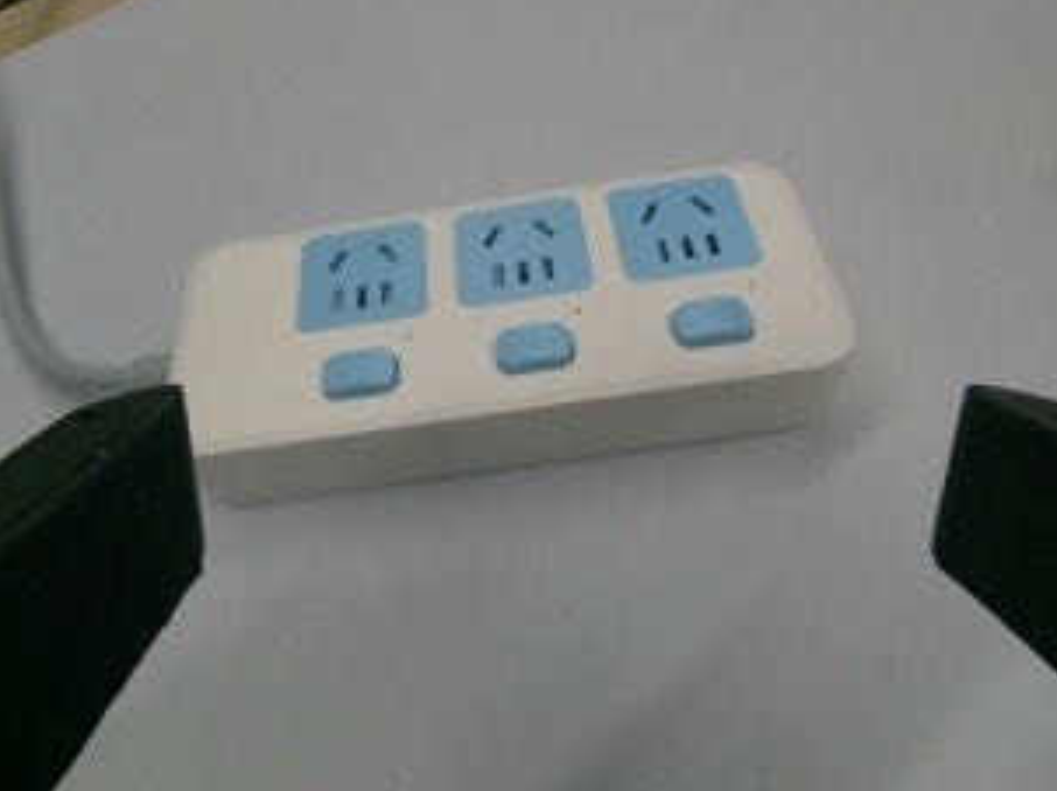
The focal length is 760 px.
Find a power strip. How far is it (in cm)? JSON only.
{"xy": [600, 320], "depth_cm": 18.4}
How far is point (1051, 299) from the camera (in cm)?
20.6
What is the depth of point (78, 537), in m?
0.070
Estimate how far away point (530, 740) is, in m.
0.162
